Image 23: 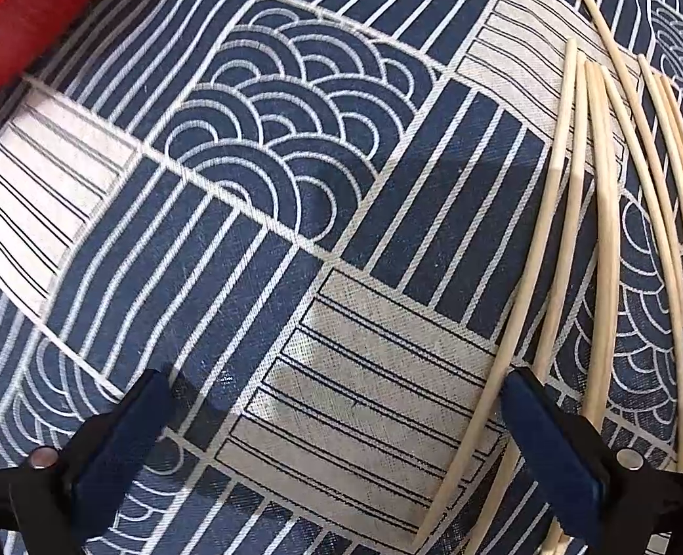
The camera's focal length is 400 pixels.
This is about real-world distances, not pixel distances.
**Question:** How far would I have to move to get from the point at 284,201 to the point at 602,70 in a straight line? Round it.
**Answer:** Roughly 5 inches in a straight line.

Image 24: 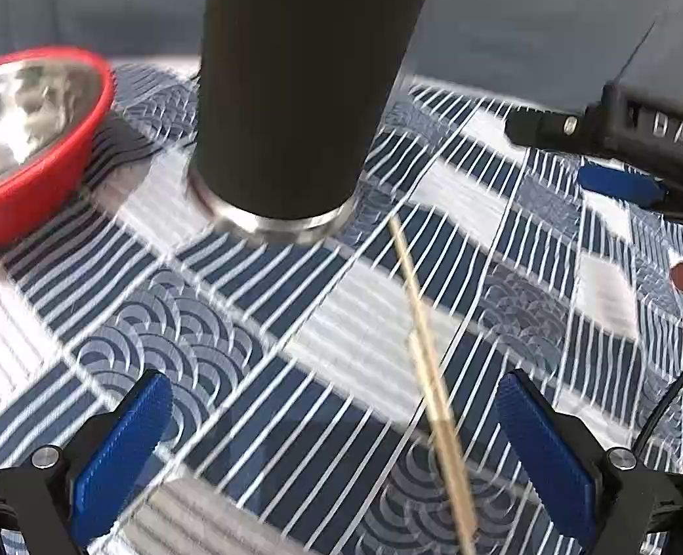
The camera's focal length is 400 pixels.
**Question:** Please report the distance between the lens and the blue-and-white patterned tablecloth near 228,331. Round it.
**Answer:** Estimated at 7 inches.

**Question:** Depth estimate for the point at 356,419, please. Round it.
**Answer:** Its depth is about 7 inches.

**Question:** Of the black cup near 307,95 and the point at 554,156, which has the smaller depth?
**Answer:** The black cup near 307,95 is the nearer one.

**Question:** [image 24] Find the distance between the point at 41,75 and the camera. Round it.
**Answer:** It's about 8 inches away.

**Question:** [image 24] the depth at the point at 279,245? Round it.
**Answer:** Estimated at 9 inches.

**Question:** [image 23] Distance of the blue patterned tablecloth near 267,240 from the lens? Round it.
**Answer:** Around 4 inches.

